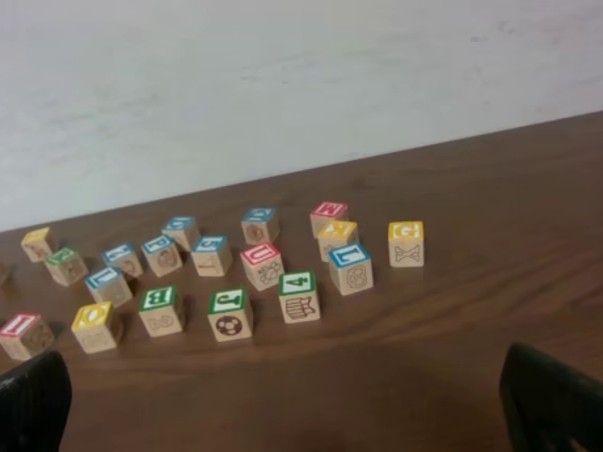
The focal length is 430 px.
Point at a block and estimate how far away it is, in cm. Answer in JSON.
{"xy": [231, 313], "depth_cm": 33.7}
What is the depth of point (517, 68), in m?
0.564
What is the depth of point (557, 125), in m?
0.587
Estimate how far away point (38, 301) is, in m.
0.459
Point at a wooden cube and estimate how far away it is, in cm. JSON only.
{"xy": [24, 336], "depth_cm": 36.6}
